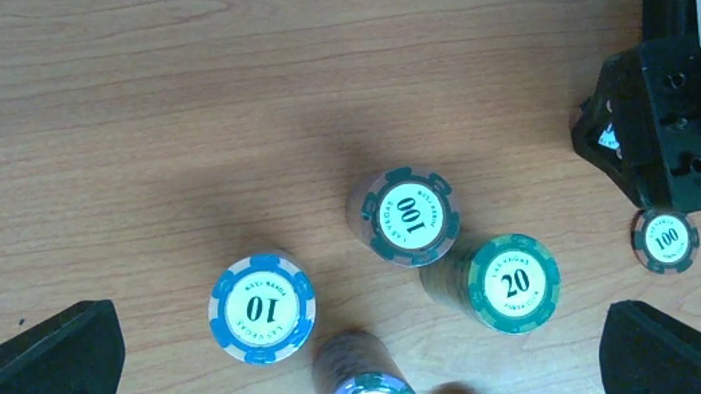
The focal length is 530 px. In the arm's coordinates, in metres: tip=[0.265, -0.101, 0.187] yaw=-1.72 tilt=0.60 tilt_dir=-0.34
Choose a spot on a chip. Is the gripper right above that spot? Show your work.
Chip: pixel (262, 299)
Where the gripper would land: (315, 265)
Error right in the image ≈ -0.023 m
Error up in the image ≈ -0.008 m
Image right, in the arm's axes = (cos(yaw), sin(yaw)) = (cos(-1.72), sin(-1.72)) = (-0.149, -0.989)
Image up, in the arm's axes = (-sin(yaw), cos(yaw)) = (0.989, -0.149)
Move = error right * image right + error up * image up = -0.023 * (-0.149, -0.989) + (-0.008) * (0.989, -0.149) = (-0.004, 0.024) m
Goal = tip + move = (0.265, -0.101) + (-0.004, 0.024) = (0.261, -0.077) m
Length of the move = sqrt((-0.004)^2 + 0.024^2) = 0.024 m
Lined up (within 0.02 m)? 0.024 >= 0.02, so no
